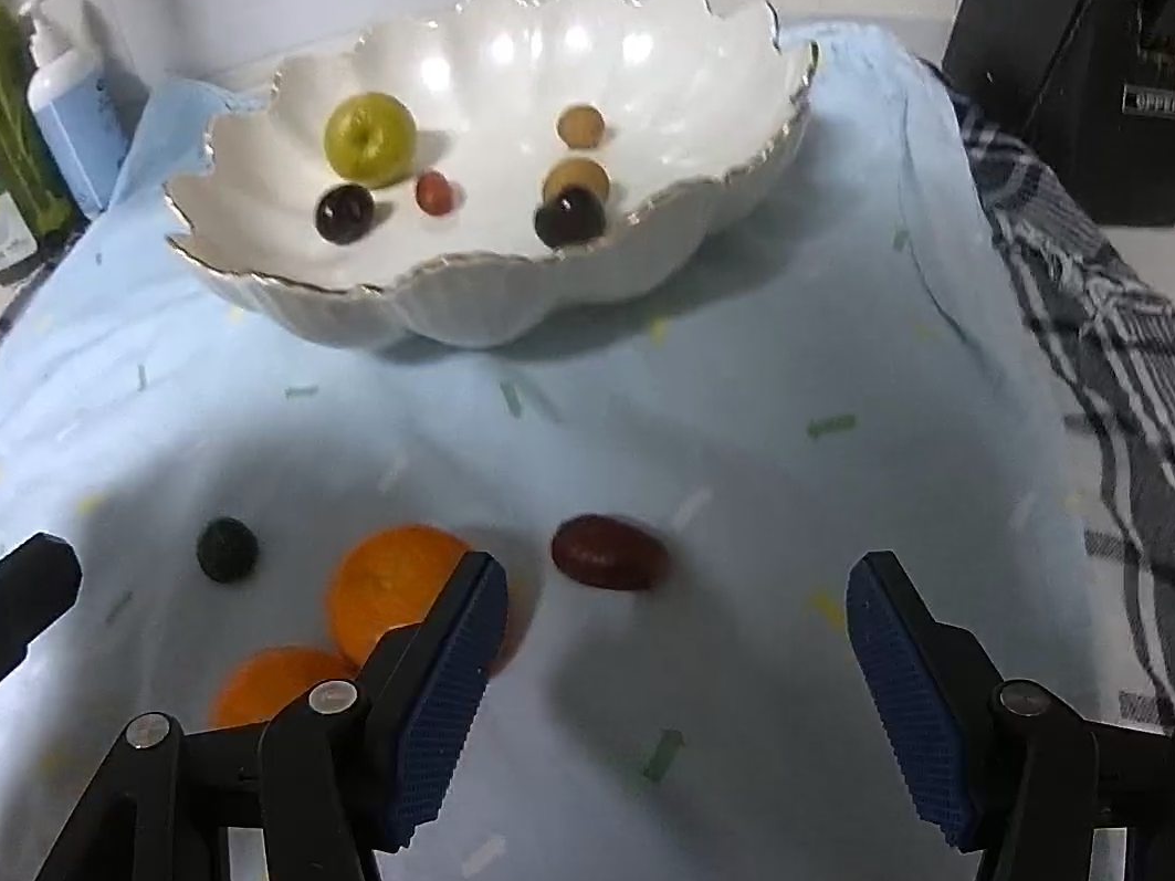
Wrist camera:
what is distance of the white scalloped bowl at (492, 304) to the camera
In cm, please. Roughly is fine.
around 18 centimeters
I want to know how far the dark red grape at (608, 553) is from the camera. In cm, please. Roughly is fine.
around 17 centimeters
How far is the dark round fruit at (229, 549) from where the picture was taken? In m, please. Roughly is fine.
around 0.17 meters
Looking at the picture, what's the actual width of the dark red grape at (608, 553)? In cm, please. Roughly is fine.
around 2 centimeters
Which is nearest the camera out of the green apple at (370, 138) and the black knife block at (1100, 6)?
the black knife block
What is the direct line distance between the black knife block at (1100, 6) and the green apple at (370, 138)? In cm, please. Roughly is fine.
around 33 centimeters
